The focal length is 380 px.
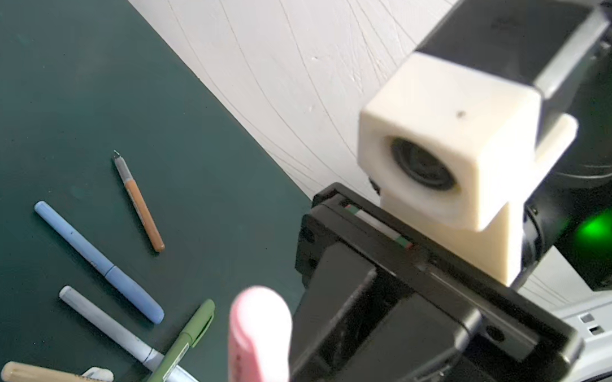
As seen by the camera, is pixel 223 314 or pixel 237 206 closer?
pixel 223 314

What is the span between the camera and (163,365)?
0.843ft

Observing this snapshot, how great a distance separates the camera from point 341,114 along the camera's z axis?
68.3cm

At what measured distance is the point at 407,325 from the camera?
132 millimetres

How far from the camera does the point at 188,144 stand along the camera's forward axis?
1.679 feet

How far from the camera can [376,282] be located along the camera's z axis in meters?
0.15

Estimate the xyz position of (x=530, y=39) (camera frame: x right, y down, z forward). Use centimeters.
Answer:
(4.5, -2.9, 9.2)

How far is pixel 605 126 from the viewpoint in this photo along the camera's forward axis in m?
0.17

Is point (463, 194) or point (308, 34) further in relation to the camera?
point (308, 34)

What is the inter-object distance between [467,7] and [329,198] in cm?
9.0

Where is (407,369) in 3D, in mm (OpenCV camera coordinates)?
(30, 52, 124)

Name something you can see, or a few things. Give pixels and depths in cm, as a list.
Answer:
- brown uncapped pen (139, 203): 36.2 cm
- cap (256, 379): 7.7 cm

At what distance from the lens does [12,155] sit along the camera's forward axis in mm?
296

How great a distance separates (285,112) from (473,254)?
0.59m

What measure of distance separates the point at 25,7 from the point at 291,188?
0.45 metres

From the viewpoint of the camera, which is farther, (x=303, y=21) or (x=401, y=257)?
(x=303, y=21)

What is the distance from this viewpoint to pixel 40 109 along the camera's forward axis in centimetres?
35.3
